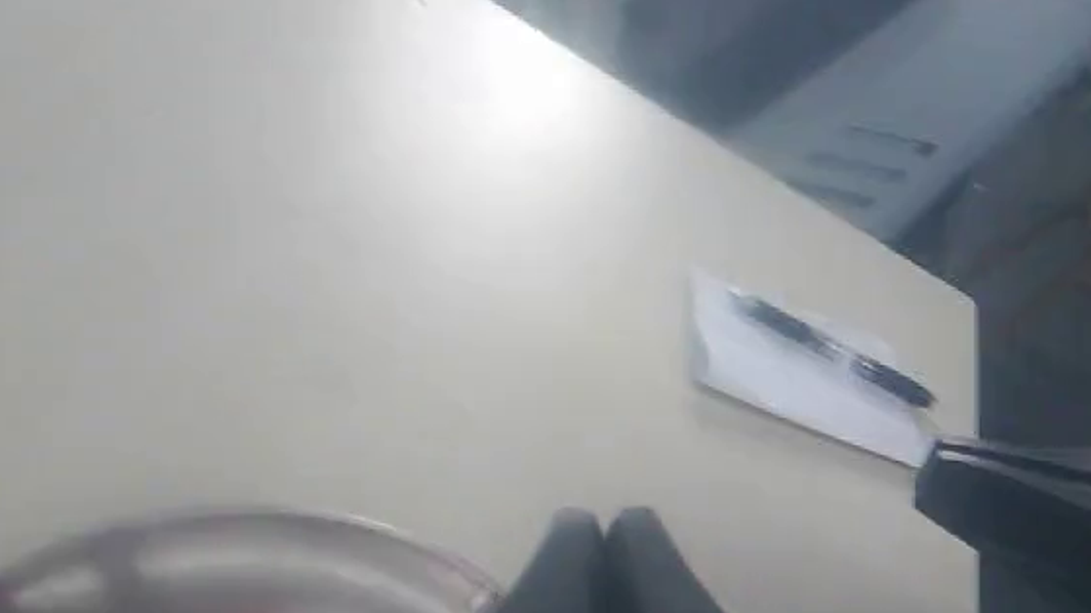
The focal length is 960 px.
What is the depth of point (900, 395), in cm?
58.4
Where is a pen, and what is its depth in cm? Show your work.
Position in the image: (787, 325)
Edge pixels: (734, 298), (931, 401)
Span in pixels = sqrt((931 - 734)**2 + (401 - 298)**2) = 222 px
Real span ~ 13.7 cm
Distance from the camera = focal length * real span / span in pixels = 960 * 13.7 / 222 = 59.2 cm
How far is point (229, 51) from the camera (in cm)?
55.2
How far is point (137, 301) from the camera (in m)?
0.410
